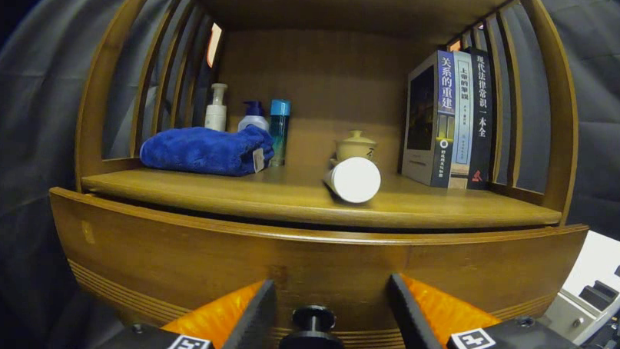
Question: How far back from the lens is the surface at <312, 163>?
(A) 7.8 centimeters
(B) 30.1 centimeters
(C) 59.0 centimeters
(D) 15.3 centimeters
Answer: C

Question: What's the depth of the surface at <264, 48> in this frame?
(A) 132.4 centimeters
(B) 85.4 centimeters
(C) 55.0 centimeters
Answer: C

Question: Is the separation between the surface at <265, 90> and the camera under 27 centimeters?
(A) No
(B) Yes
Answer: A

